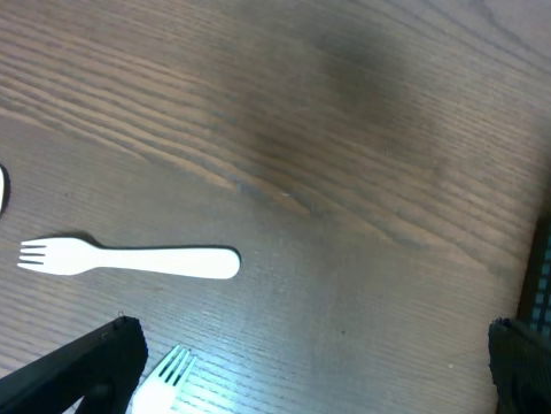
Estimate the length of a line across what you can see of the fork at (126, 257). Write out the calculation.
Real size ≈ 16.0 cm
Endpoints: (21, 255), (239, 260)
Size in the image = sqrt((239 - 21)^2 + (260 - 255)^2) = 218 px
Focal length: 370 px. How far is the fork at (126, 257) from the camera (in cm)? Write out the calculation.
Distance from the camera = focal length * real size / size in the image = 370 * 16.0 / 218 = 27.2 cm
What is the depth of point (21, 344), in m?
0.265
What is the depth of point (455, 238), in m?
0.317
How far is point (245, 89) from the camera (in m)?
0.312
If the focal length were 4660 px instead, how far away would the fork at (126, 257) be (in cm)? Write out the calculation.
Distance from the camera = focal length * real size / size in the image = 4660 * 16.0 / 218 = 342.0 cm
